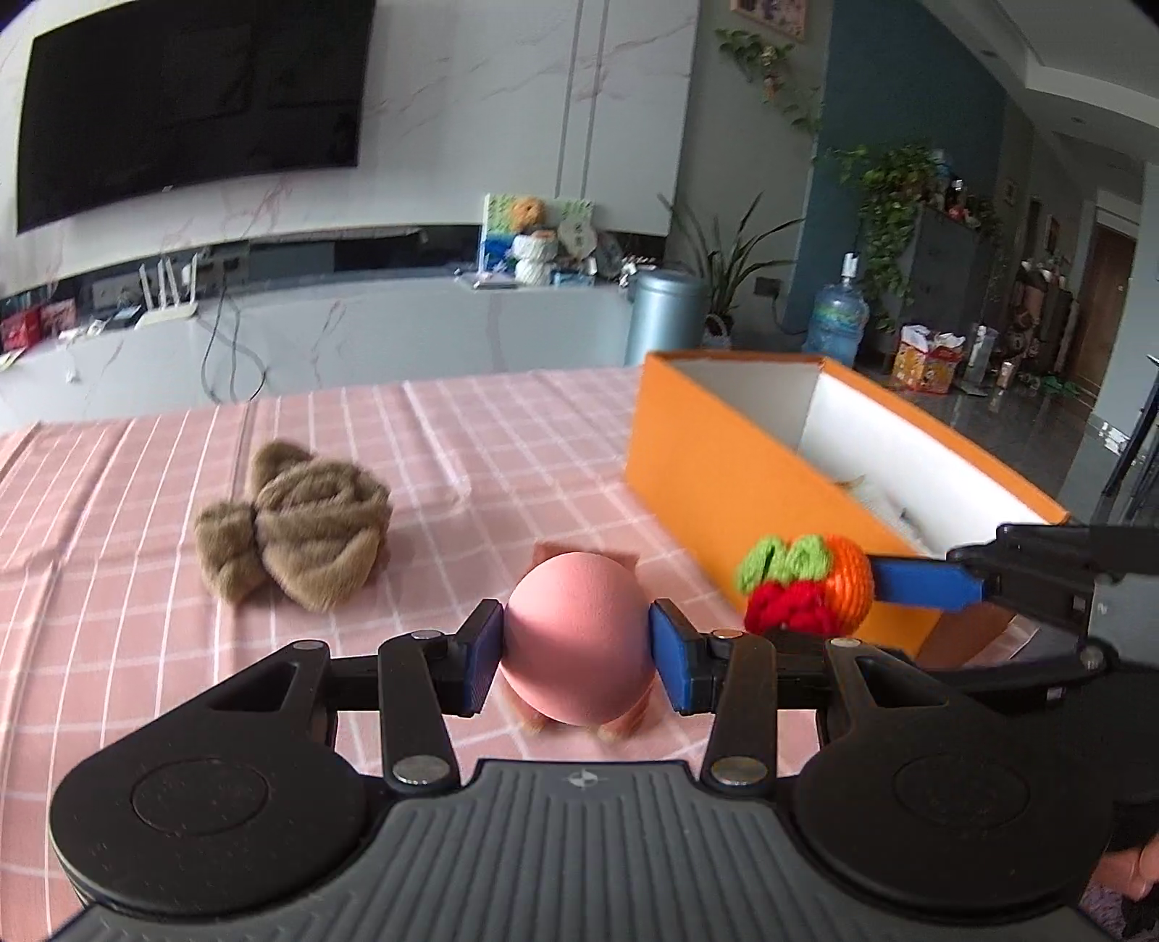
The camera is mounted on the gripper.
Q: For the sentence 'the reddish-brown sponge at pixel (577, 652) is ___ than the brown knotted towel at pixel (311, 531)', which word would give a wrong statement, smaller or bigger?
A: bigger
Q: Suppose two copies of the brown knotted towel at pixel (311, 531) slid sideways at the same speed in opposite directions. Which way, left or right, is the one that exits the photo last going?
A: right
